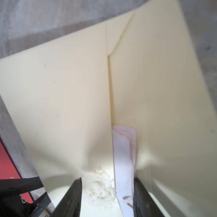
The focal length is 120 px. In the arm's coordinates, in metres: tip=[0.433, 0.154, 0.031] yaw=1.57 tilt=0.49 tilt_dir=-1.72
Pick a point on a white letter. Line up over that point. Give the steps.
White letter: at (122, 159)
Spot straight below the gripper: (106, 179)
Gap right in the image ≈ 0.012 m
Gap up in the image ≈ 0.023 m
Image right, in the arm's axes = (cos(yaw), sin(yaw)) = (cos(1.57), sin(1.57)) = (0.001, 1.000)
Image up, in the arm's axes = (-sin(yaw), cos(yaw)) = (-1.000, 0.001)
Move = gap right × image right + gap up × image up = 0.012 × (0.001, 1.000) + 0.023 × (-1.000, 0.001) = (-0.023, 0.012) m
Goal = tip + move = (0.433, 0.154) + (-0.023, 0.012) = (0.410, 0.166) m
Length of the move = √((-0.023)² + 0.012²) = 0.026 m
Lined up before the move (within 0.02 m)? 0.026 ≥ 0.02, so no
